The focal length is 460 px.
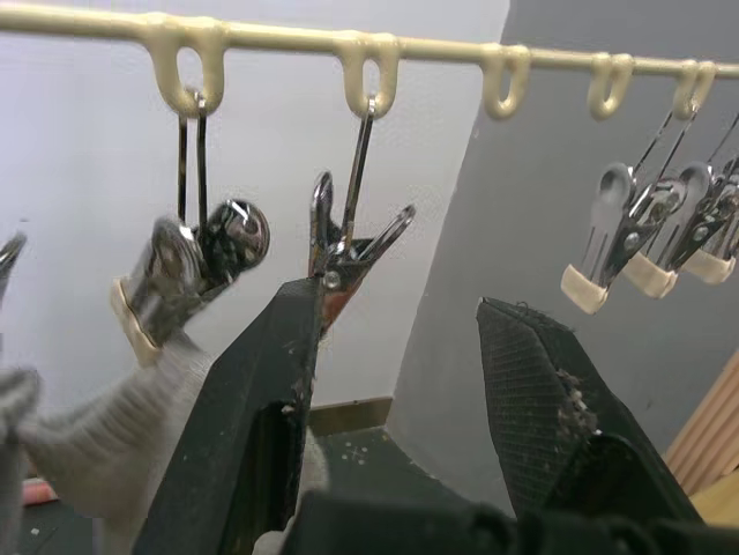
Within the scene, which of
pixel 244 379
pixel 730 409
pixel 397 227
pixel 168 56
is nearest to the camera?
pixel 244 379

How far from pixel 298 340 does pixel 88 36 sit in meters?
0.09

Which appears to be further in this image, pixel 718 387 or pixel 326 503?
pixel 718 387

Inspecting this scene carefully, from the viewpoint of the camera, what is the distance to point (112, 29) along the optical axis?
3.90 inches

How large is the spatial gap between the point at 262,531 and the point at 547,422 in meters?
0.05

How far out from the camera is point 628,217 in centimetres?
20.3

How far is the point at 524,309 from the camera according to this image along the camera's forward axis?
0.09 metres

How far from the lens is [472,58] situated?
0.14 meters

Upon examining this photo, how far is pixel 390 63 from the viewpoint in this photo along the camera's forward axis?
0.13 m

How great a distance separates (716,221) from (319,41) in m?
0.19

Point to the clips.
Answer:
(345,237)

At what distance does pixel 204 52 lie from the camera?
117mm

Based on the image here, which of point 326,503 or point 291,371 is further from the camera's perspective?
point 291,371

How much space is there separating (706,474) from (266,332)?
0.54 m

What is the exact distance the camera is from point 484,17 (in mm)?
902

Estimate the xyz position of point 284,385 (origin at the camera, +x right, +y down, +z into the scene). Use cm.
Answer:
(-1.2, 1.6, 6.6)

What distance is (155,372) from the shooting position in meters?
0.15

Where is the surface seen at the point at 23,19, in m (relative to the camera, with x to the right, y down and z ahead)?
(-0.070, -0.052, 0.091)
